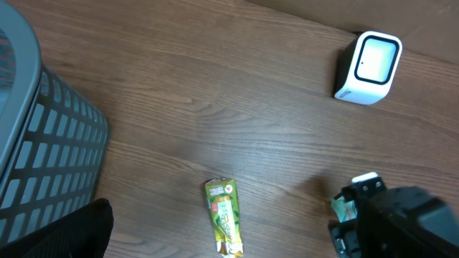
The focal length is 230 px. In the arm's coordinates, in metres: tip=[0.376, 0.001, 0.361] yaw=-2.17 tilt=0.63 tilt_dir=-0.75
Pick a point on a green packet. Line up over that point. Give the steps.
Green packet: pixel (220, 186)
Where the gripper would land: (209, 178)
Error right in the image ≈ 0.018 m
Error up in the image ≈ -0.013 m
Image right, in the arm's axes = (cos(yaw), sin(yaw)) = (cos(-2.17), sin(-2.17)) = (-0.564, -0.826)
Image up, in the arm's axes = (-sin(yaw), cos(yaw)) = (0.826, -0.564)
Move = error right * image right + error up * image up = 0.018 * (-0.564, -0.826) + (-0.013) * (0.826, -0.564) = (-0.021, -0.008) m
Goal = tip + move = (0.376, 0.001) + (-0.021, -0.008) = (0.355, -0.007) m
Distance to move = sqrt((-0.021)^2 + (-0.008)^2) = 0.022 m
Lined up already (within 0.02 m)? 0.022 >= 0.02, so no
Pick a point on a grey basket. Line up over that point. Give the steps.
Grey basket: pixel (53, 125)
Where the gripper would land: (209, 178)
Error right in the image ≈ -0.175 m
Error up in the image ≈ 0.062 m
Image right, in the arm's axes = (cos(yaw), sin(yaw)) = (cos(-2.17), sin(-2.17)) = (-0.564, -0.826)
Image up, in the arm's axes = (-sin(yaw), cos(yaw)) = (0.826, -0.564)
Move = error right * image right + error up * image up = -0.175 * (-0.564, -0.826) + 0.062 * (0.826, -0.564) = (0.150, 0.110) m
Goal = tip + move = (0.376, 0.001) + (0.150, 0.110) = (0.526, 0.111) m
Distance to move = sqrt(0.150^2 + 0.110^2) = 0.186 m
Lined up already (within 0.02 m)? 0.186 >= 0.02, so no
